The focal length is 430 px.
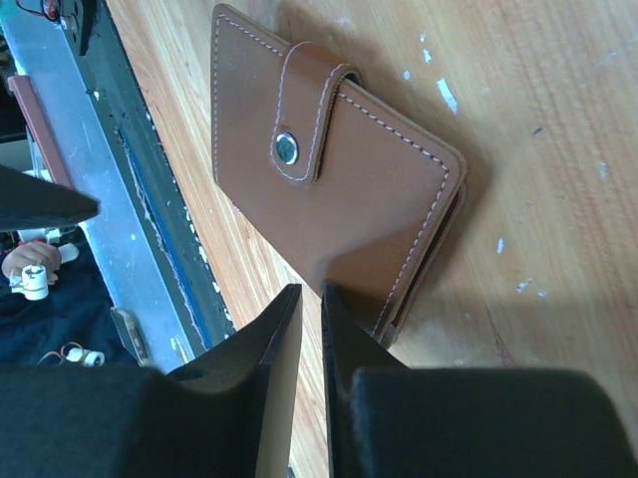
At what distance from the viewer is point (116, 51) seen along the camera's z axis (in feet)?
0.94

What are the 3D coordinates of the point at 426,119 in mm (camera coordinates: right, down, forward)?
(27, -30, 108)

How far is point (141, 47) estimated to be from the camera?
0.25 m

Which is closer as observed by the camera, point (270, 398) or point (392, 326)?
point (270, 398)

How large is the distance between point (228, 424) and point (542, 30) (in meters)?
0.09

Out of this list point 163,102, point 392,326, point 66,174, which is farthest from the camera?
point 66,174

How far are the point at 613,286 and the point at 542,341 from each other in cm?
2.4

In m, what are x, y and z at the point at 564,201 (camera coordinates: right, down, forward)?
(0.051, -0.008, 0.087)

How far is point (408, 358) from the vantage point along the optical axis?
0.481 ft

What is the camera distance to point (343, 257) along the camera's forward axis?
13.4 cm

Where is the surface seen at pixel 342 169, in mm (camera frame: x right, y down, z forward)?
(7, -19, 120)

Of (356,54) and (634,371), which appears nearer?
(634,371)

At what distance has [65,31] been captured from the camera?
1.178 ft

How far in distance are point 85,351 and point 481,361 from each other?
1081mm

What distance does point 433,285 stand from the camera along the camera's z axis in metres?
0.13

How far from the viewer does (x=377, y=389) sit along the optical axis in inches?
1.30

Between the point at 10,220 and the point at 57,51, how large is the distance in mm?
390

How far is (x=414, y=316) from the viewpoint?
0.14m

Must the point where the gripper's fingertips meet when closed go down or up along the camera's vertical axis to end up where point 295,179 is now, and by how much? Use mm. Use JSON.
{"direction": "up", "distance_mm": 38}

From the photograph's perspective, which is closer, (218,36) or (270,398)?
(270,398)

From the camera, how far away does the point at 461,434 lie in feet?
0.10

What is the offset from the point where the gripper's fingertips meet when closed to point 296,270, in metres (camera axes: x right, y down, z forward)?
(-0.005, -0.007, 0.010)

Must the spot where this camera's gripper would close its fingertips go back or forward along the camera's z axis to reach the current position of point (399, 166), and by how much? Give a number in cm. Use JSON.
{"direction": "back", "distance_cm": 4.5}

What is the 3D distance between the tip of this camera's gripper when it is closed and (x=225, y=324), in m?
0.17

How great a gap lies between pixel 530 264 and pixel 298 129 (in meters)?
0.07

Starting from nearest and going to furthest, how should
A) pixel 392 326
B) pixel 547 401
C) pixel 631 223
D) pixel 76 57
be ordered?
pixel 547 401 < pixel 631 223 < pixel 392 326 < pixel 76 57

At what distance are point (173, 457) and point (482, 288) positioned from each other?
9.0 cm
